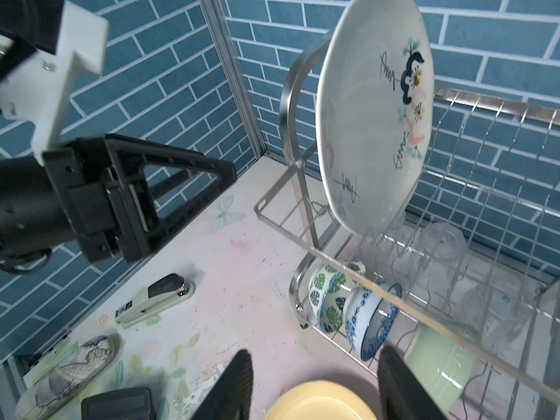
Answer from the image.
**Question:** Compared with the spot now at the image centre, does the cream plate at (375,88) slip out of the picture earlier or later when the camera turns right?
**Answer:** Later.

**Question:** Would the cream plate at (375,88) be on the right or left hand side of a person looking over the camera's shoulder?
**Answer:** Right.

